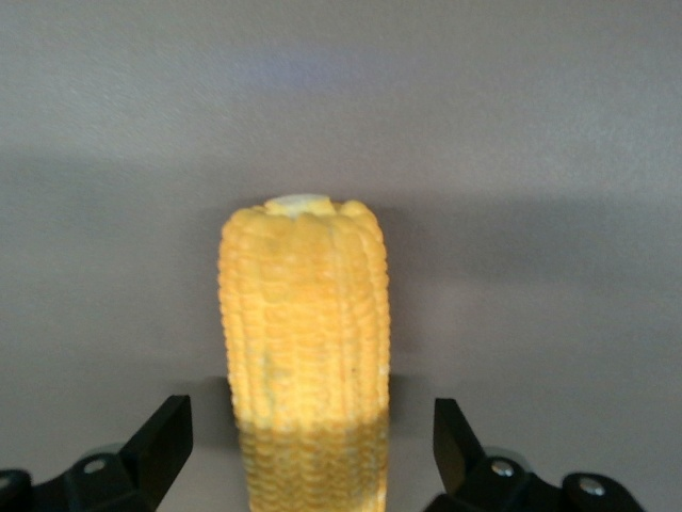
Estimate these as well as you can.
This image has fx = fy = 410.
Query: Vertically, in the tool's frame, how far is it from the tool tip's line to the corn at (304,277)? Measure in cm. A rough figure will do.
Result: I'd say 6 cm up.
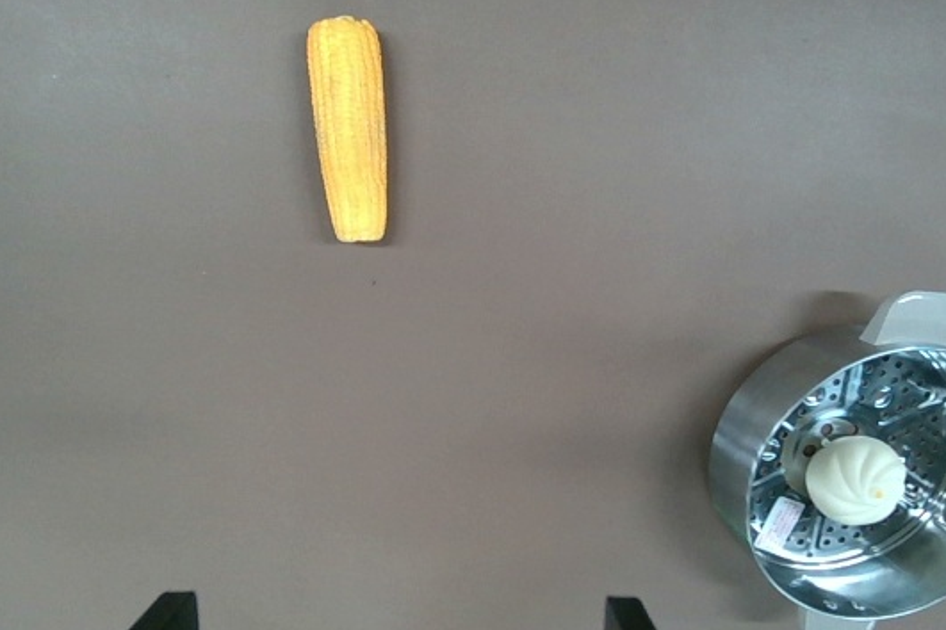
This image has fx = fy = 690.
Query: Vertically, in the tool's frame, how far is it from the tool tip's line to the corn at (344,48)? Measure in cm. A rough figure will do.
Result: I'd say 24 cm up.
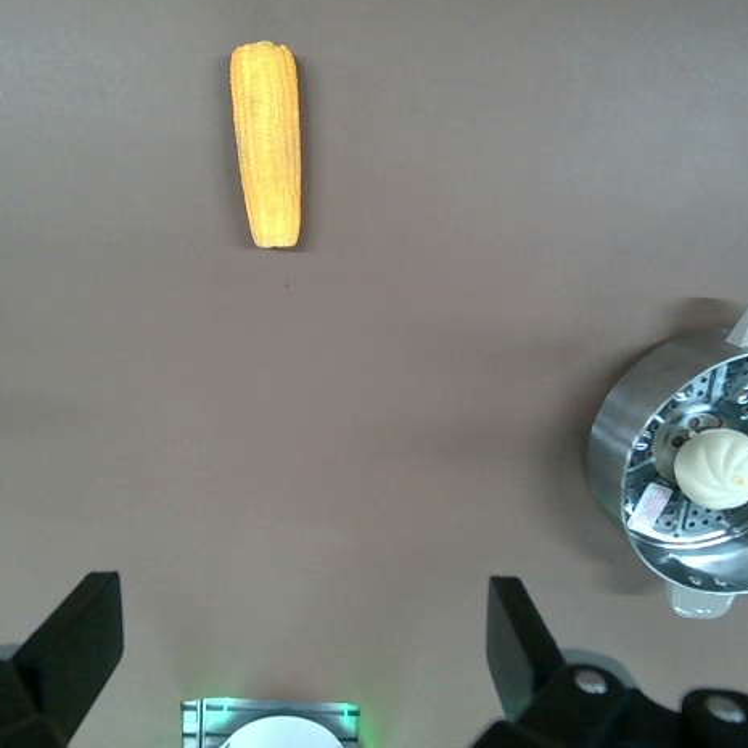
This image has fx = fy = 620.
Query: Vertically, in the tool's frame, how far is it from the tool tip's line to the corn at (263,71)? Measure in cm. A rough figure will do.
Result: I'd say 24 cm up.
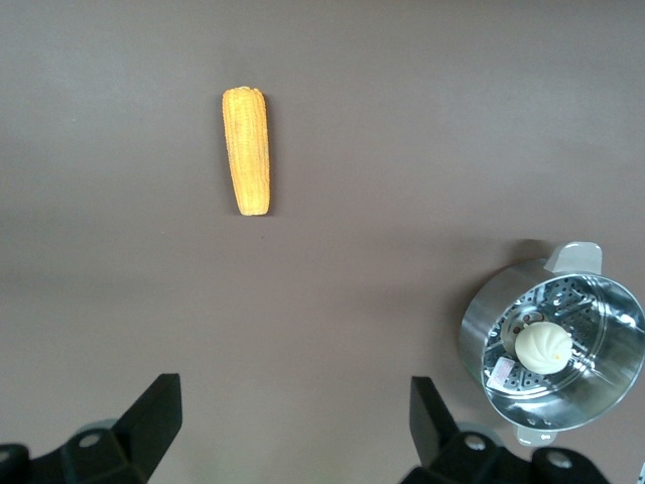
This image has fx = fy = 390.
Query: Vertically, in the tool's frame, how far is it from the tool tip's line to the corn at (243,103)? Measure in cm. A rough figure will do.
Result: I'd say 19 cm up.
